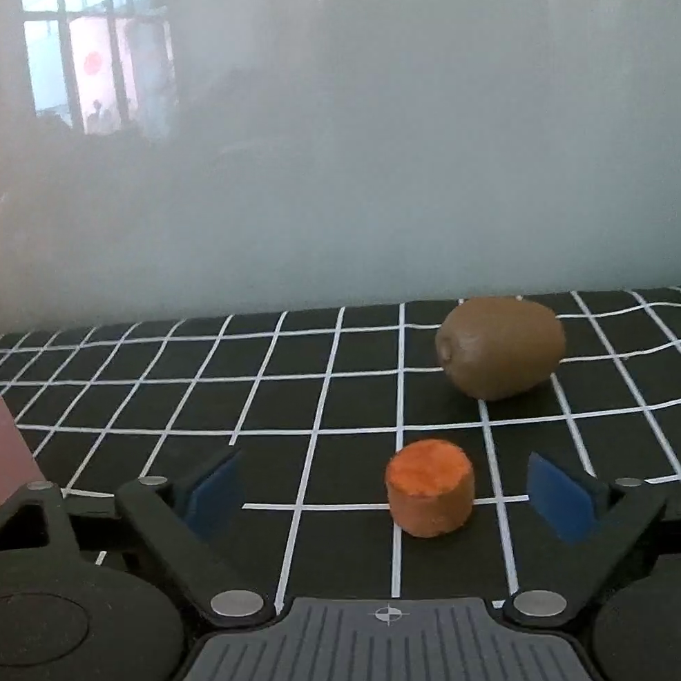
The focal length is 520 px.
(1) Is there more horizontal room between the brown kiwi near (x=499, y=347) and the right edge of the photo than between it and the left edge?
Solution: no
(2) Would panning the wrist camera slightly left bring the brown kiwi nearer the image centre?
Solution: no
